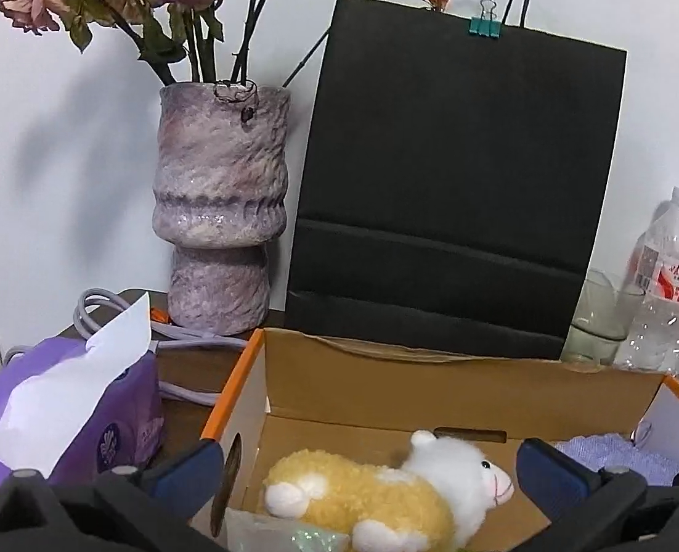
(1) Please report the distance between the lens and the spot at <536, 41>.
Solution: 32.3 cm
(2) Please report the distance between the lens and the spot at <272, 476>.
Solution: 20.7 cm
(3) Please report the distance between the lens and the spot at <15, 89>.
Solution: 51.9 cm
